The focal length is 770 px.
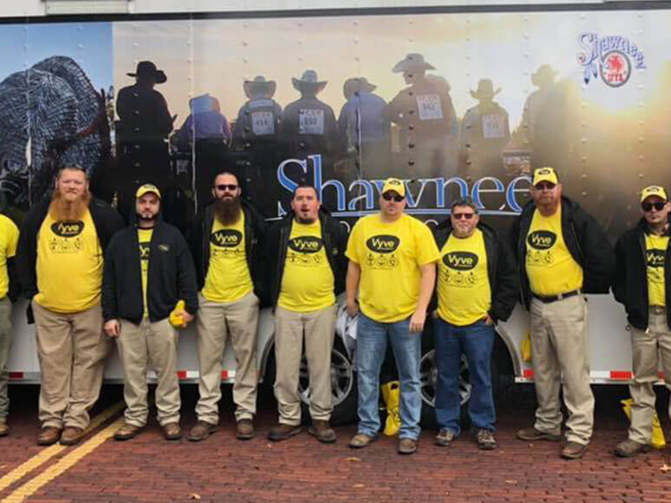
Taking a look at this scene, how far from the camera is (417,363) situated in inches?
210

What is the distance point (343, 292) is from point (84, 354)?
1.92 meters

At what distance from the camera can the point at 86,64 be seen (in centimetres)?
561

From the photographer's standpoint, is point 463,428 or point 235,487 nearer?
point 235,487

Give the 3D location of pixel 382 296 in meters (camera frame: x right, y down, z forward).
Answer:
(0.32, 0.30, 5.25)

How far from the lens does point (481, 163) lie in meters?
5.30

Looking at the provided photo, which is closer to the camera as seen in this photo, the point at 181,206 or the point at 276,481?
the point at 276,481

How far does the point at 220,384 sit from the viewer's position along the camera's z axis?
5.69m

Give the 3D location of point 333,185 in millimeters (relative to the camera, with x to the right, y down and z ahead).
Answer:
(-14, -468, 5457)

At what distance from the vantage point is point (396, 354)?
17.5 feet

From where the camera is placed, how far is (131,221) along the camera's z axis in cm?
566

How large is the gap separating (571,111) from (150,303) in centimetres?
321

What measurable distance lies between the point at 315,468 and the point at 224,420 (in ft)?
4.39

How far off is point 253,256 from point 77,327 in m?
1.36

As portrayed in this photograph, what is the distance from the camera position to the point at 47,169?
5661mm

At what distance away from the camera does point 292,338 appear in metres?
5.45

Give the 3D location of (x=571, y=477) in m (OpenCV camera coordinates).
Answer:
(1.49, 1.42, 4.79)

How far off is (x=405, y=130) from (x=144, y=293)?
7.08ft

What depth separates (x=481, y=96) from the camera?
17.4ft

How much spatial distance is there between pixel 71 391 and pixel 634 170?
431 cm
